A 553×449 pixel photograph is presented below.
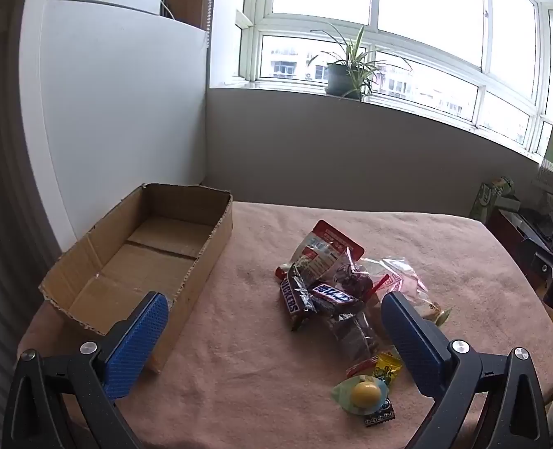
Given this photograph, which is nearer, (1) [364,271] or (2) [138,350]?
(2) [138,350]

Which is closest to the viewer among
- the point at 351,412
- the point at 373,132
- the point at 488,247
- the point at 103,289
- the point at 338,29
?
the point at 351,412

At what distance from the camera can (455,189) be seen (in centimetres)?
82.7

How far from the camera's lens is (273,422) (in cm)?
17.3

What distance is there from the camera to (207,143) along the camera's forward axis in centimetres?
82.8

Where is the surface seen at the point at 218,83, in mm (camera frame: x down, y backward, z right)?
(-509, -797, -211)

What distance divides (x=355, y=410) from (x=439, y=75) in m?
1.84

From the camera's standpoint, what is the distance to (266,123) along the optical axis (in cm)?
77.9

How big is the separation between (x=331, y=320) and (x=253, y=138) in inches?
27.70

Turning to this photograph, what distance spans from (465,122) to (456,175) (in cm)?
96.0

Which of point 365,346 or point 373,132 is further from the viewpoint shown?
point 373,132

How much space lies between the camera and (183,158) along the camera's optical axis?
0.68m

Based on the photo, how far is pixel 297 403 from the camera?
0.622 ft

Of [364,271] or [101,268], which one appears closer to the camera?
[364,271]

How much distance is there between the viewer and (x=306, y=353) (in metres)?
0.24

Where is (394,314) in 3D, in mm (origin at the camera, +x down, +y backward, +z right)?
(36, -90, 47)

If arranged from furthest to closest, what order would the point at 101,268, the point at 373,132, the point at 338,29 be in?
1. the point at 338,29
2. the point at 373,132
3. the point at 101,268

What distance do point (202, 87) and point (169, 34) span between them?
0.27m

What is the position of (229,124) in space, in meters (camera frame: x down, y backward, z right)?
(-0.332, -0.788, -0.158)

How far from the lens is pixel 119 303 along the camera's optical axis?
0.25 metres

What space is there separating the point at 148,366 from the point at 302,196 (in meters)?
0.78

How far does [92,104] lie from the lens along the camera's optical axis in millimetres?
277

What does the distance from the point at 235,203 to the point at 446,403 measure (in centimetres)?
45.4
